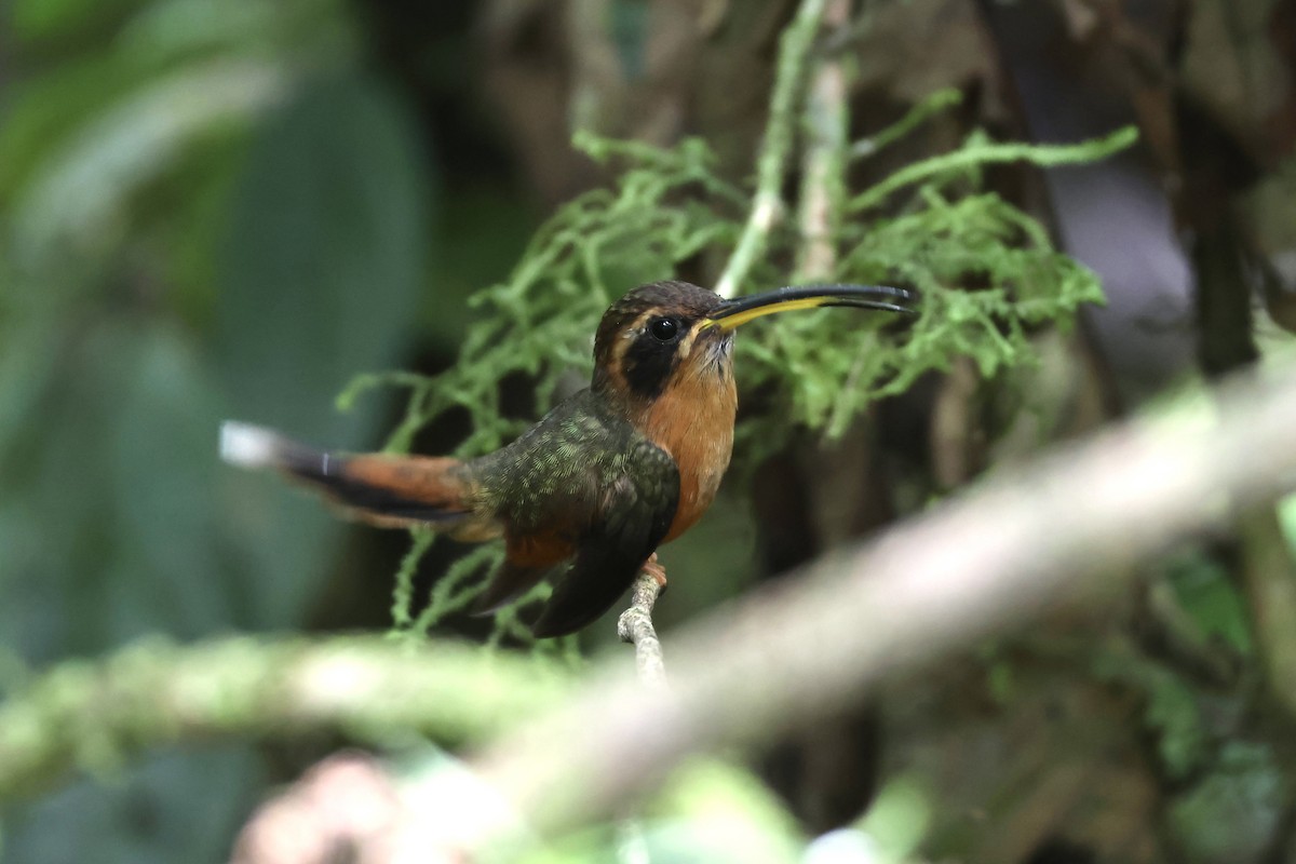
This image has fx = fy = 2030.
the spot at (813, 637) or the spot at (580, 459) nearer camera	The spot at (580, 459).
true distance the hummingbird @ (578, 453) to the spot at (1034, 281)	186 millimetres.
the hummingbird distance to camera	319 millimetres.
